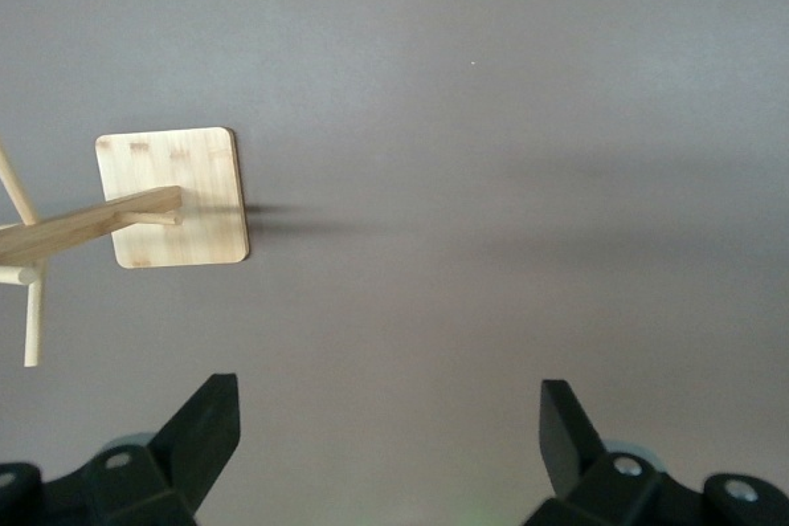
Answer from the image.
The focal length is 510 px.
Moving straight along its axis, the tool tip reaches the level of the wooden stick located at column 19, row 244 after 198 mm.
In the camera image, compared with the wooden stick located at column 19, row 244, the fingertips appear lower.
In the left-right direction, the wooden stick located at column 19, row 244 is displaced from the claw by 276 mm to the left.
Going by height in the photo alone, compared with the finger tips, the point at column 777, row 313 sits higher.
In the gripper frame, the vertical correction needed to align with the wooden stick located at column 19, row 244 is 23 mm up.
